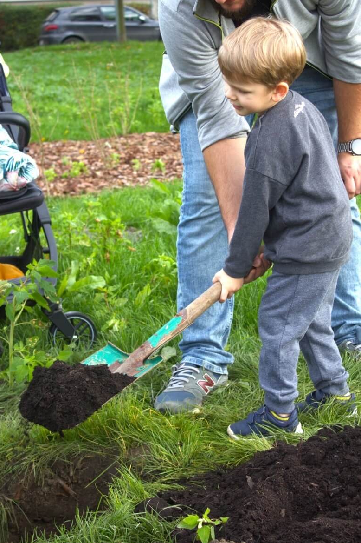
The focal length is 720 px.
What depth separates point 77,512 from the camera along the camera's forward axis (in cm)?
235

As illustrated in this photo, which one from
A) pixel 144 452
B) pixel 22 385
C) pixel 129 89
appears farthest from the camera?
pixel 129 89

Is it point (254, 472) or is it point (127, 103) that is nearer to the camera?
point (254, 472)

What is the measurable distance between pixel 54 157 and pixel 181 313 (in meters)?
5.51

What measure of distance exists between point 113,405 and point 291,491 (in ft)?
3.05

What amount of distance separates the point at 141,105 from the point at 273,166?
811 cm

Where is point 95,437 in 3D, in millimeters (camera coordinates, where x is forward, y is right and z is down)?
(2734, -319, 624)

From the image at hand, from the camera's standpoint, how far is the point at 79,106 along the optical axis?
10.5m

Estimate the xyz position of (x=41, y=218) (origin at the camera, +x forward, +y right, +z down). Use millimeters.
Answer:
(3796, -730, -279)

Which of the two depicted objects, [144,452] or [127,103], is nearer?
[144,452]

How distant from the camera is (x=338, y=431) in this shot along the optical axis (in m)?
2.52

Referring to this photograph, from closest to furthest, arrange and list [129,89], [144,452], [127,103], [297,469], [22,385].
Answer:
[297,469] < [144,452] < [22,385] < [127,103] < [129,89]

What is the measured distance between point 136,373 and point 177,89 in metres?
1.17

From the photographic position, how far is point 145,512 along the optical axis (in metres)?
2.23

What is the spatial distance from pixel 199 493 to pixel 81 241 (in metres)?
2.22

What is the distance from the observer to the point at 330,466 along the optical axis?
2.19 metres

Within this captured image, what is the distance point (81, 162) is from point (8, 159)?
135 inches

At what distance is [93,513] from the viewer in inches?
93.2

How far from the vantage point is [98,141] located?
23.8 ft

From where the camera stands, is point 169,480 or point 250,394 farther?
point 250,394

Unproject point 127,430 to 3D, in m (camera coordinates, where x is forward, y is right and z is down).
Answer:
(2.71, -0.20, 0.59)

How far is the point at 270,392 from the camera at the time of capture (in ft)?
8.34

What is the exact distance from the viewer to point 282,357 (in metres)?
2.48
